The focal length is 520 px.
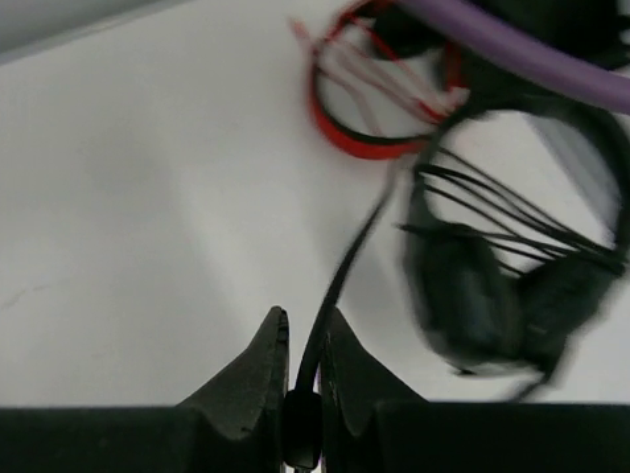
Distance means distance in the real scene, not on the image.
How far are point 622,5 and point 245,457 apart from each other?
0.243 meters

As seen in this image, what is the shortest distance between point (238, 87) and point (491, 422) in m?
0.578

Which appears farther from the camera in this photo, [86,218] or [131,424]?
[86,218]

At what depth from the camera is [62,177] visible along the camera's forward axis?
52.5 cm

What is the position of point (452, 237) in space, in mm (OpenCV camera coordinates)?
(82, 0, 310)

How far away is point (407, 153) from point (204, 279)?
0.247 metres

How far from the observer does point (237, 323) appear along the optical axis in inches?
19.38

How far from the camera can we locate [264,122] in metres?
0.565

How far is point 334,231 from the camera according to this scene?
20.89 inches

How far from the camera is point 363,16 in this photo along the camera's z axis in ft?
1.827

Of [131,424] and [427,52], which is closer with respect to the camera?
[131,424]

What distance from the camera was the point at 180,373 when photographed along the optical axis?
0.473m

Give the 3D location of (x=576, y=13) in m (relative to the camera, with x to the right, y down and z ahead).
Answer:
(0.110, -0.094, 0.218)

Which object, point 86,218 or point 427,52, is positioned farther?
point 427,52

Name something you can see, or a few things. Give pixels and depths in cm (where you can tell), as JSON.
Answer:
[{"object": "headphones", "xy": [515, 271]}, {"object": "earcups", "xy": [462, 297], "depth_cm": 30.1}]

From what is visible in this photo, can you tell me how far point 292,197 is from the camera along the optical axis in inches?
21.22

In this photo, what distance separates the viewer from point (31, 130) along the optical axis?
1.767ft

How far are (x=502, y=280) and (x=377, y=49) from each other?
1.211 ft
